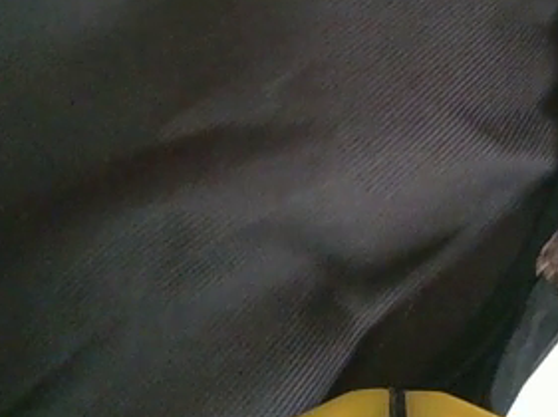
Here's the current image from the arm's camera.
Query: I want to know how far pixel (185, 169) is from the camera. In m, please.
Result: It's roughly 0.174 metres from the lens.
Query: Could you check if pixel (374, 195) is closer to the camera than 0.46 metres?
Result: yes
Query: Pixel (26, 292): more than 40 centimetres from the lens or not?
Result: no
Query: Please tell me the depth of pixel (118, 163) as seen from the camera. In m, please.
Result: I'd say 0.171 metres.
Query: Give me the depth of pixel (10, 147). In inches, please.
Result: I'd say 6.5 inches.
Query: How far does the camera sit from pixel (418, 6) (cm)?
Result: The camera is 20.2 centimetres from pixel (418, 6).
